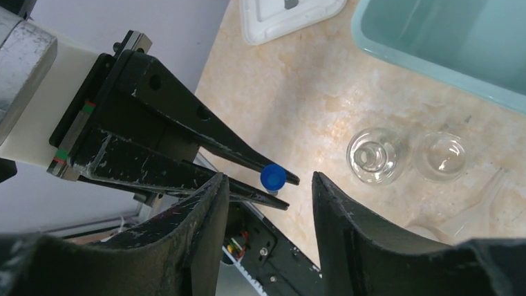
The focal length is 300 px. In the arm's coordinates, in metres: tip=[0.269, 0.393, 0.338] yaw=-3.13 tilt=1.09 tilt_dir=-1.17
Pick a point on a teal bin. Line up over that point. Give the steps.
Teal bin: pixel (468, 25)
Spot straight below the gripper: (412, 170)
Offset right in the image ≈ 0.076 m
Offset up in the image ≈ 0.181 m
Image right, in the arm's axes = (cos(yaw), sin(yaw)) = (cos(-3.13), sin(-3.13)) = (-1.000, -0.012)
Image up, in the arm's axes = (-sin(yaw), cos(yaw)) = (0.012, -1.000)
Move = offset right * image right + offset up * image up = 0.076 * (-1.000, -0.012) + 0.181 * (0.012, -1.000) = (-0.074, -0.182) m
Goal = tip + move = (0.269, 0.393) + (-0.074, -0.182) = (0.195, 0.211) m
Distance to move = sqrt((-0.074)^2 + (-0.182)^2) = 0.196 m
Lined up before moving (within 0.02 m)? 0.196 >= 0.02, so no
